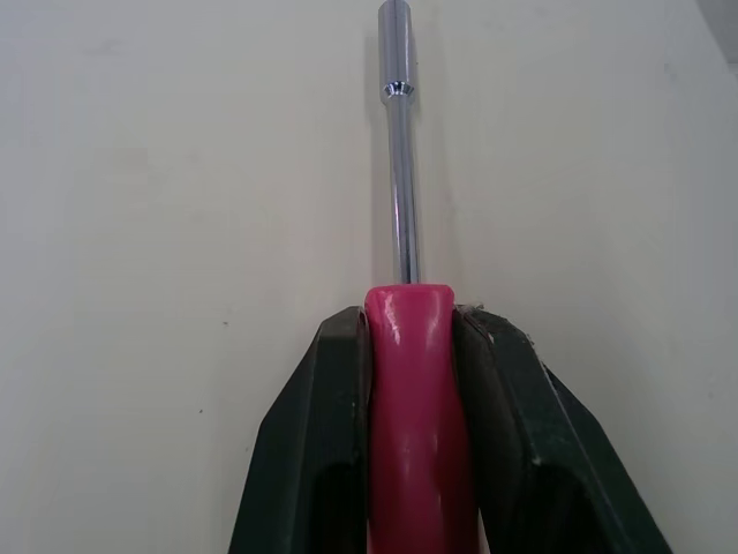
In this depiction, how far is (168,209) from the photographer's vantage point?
0.377 feet

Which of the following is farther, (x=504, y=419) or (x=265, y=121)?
(x=265, y=121)

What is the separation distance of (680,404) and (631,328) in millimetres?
18

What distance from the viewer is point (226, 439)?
95mm

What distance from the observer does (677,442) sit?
9.4 cm

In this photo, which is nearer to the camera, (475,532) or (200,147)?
(475,532)

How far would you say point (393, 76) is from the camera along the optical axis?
119 mm

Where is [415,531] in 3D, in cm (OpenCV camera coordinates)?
(0.7, 4.0, 7.2)

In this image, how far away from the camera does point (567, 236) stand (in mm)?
111

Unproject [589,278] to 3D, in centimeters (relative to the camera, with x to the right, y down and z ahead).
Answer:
(5.2, -0.1, 10.7)

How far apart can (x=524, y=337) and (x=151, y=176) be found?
0.329 ft

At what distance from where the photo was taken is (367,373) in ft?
0.258

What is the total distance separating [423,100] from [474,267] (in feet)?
0.168

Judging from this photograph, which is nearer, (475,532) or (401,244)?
(475,532)

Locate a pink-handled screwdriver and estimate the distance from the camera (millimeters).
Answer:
(398, 173), 112 millimeters

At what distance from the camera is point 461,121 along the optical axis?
12.3 cm

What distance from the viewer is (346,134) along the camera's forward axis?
12.2 cm

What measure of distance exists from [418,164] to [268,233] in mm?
42
